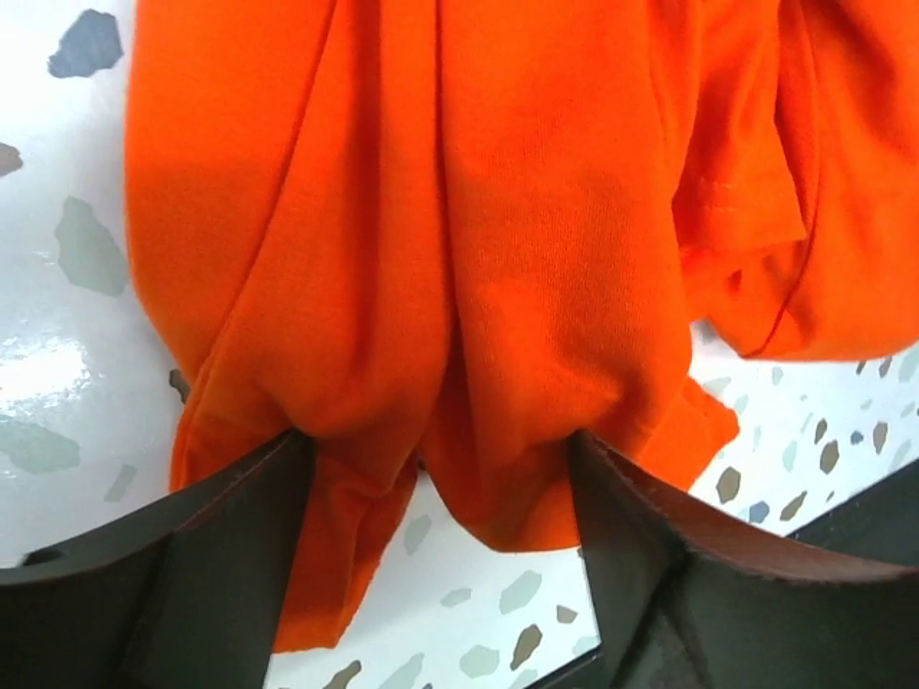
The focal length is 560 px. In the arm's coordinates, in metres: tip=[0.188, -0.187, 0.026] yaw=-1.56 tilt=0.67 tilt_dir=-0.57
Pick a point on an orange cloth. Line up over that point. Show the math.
Orange cloth: pixel (441, 228)
Going straight down, the gripper lands at: (437, 441)
Gap right in the image: about -0.001 m
Gap up in the image: about 0.056 m
Image right, in the arm's axes = (cos(yaw), sin(yaw)) = (cos(-1.56), sin(-1.56)) = (0.011, -1.000)
Image up, in the arm's axes = (-sin(yaw), cos(yaw)) = (1.000, 0.011)
Move = gap right * image right + gap up * image up = -0.001 * (0.011, -1.000) + 0.056 * (1.000, 0.011) = (0.056, 0.002) m
Goal = tip + move = (0.188, -0.187) + (0.056, 0.002) = (0.244, -0.185) m
Distance to move = sqrt(0.056^2 + 0.002^2) = 0.056 m
Lined up before the move (within 0.02 m)? 0.056 >= 0.02, so no
